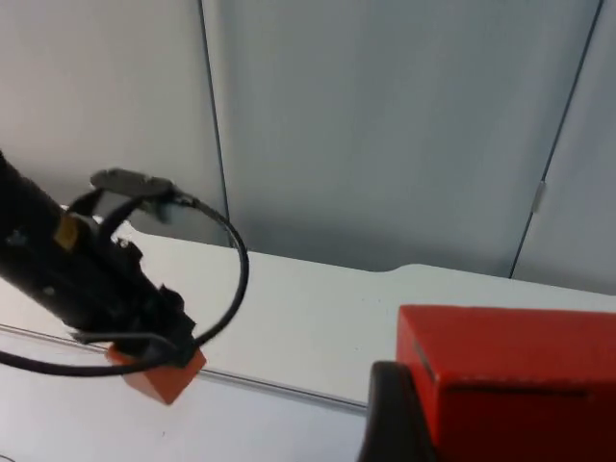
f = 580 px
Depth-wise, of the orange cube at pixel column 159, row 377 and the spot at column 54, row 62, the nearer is the orange cube at pixel column 159, row 377.
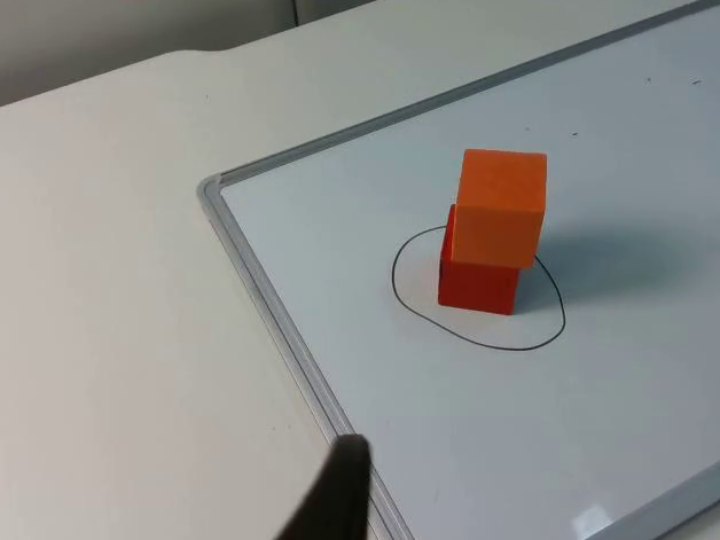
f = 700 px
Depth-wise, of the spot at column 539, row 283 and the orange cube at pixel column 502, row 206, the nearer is the orange cube at pixel column 502, row 206.
